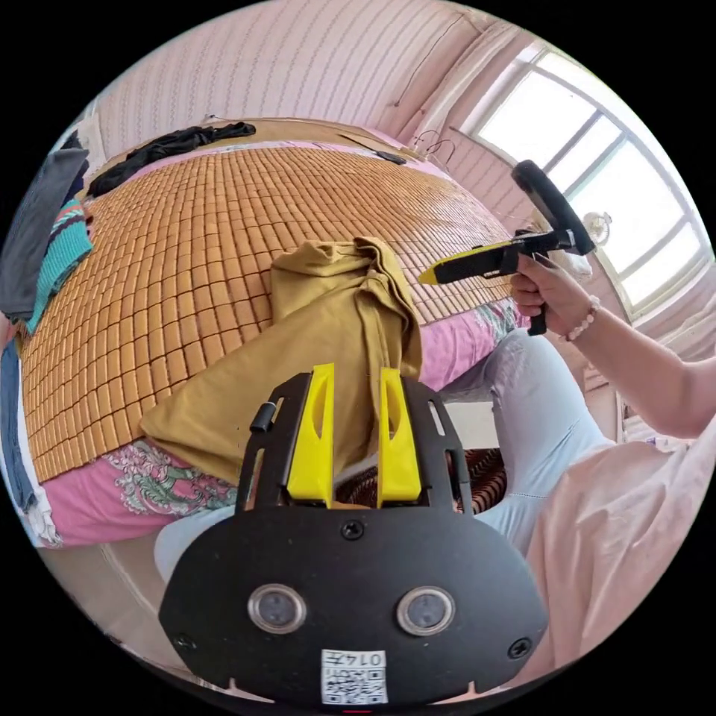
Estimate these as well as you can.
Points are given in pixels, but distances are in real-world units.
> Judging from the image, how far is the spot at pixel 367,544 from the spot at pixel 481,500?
Just about 35.0 cm.
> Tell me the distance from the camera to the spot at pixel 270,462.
The camera is 6.7 cm from the spot at pixel 270,462.
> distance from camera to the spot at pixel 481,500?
About 26.9 cm from the camera.
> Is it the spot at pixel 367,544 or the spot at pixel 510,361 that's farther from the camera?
I think the spot at pixel 510,361.
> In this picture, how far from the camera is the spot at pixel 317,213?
Looks like 35.8 cm.
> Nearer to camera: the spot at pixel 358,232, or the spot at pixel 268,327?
Should be the spot at pixel 268,327.
